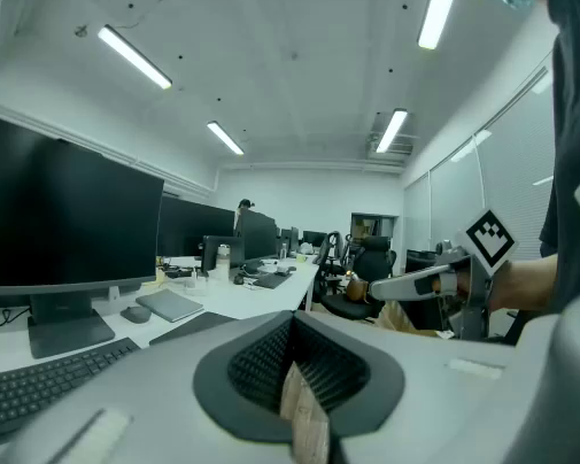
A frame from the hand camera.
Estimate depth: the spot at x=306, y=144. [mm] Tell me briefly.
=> The distance between the lens and the spot at x=306, y=144 is 4006 mm.
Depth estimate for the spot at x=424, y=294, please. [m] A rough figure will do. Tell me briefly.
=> The depth of the spot at x=424, y=294 is 0.16 m.
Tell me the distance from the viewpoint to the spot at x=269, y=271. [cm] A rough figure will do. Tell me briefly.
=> The distance from the camera to the spot at x=269, y=271 is 133 cm.
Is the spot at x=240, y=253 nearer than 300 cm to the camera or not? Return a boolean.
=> true
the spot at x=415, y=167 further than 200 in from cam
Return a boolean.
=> false
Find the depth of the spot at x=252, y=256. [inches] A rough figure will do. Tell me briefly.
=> The spot at x=252, y=256 is at a depth of 41 in.
